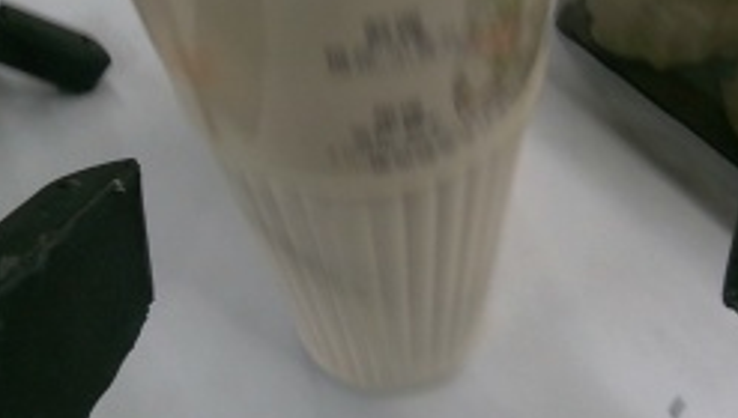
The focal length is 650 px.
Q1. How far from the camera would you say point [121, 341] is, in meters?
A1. 0.084 m

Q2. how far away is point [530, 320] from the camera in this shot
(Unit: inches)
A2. 7.5 in

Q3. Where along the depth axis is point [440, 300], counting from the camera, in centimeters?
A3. 13.8 cm

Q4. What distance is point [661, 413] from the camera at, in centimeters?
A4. 17.6 cm

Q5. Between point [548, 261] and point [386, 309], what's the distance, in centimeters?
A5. 8.2 cm

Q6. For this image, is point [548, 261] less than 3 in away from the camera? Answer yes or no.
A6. No

